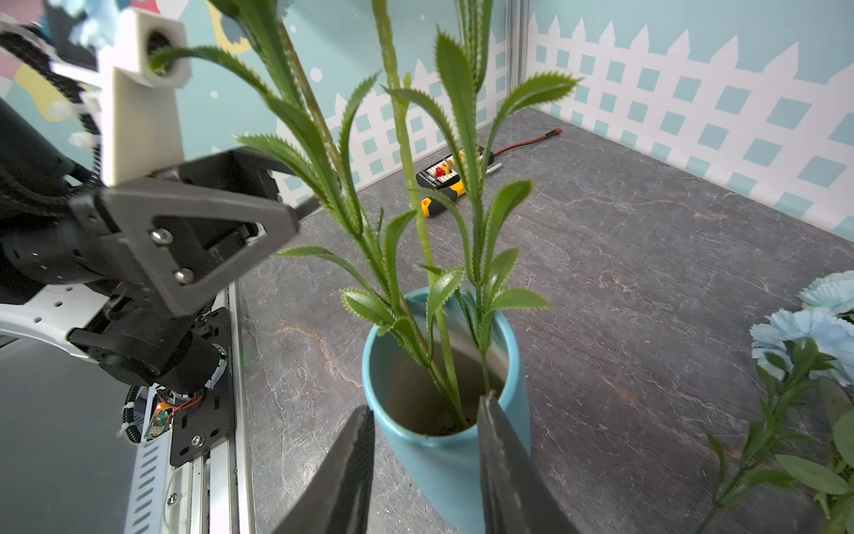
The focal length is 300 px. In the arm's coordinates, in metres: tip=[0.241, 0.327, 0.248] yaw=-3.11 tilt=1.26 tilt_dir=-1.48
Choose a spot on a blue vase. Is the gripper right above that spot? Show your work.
Blue vase: pixel (440, 460)
Where the gripper would land: (434, 452)
Offset right in the image: about 0.001 m
Offset up in the image: about 0.000 m
Image right, in the arm's axes = (cos(yaw), sin(yaw)) = (cos(-3.11), sin(-3.11)) = (-1.000, -0.032)
Image up, in the arm's axes = (-sin(yaw), cos(yaw)) = (0.032, -1.000)
Move = offset right * image right + offset up * image up = 0.001 * (-1.000, -0.032) + 0.000 * (0.032, -1.000) = (-0.001, 0.000) m
New position = tip + move = (0.241, 0.327) + (-0.001, 0.000) = (0.240, 0.327) m
Length of the move = sqrt((-0.001)^2 + 0.000^2) = 0.001 m
Lined up (within 0.02 m)? 0.001 < 0.02, so yes
